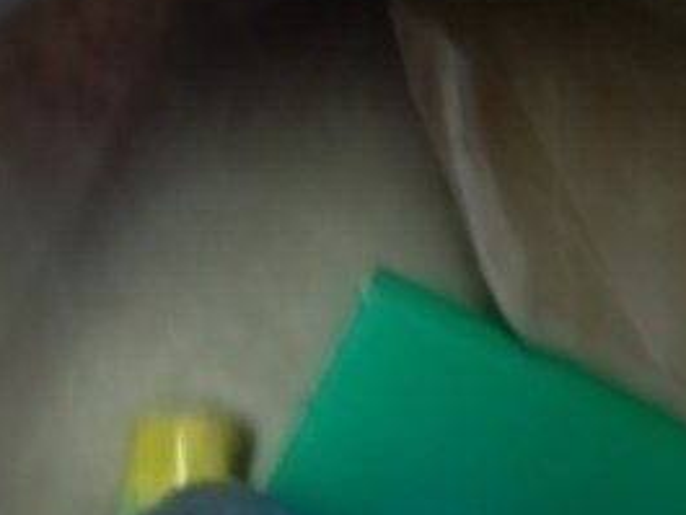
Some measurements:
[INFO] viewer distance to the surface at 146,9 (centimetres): 10.3
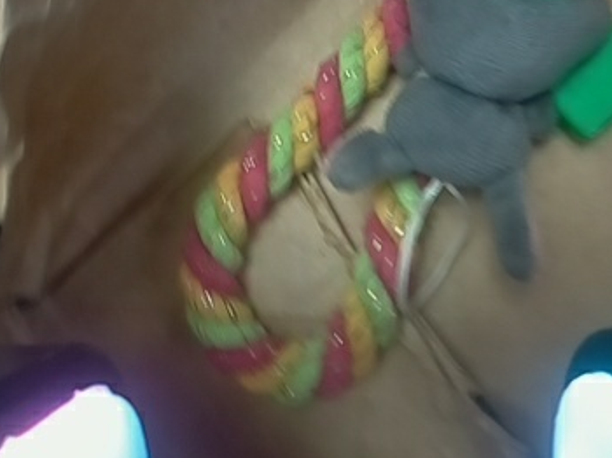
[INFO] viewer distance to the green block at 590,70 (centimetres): 15.5
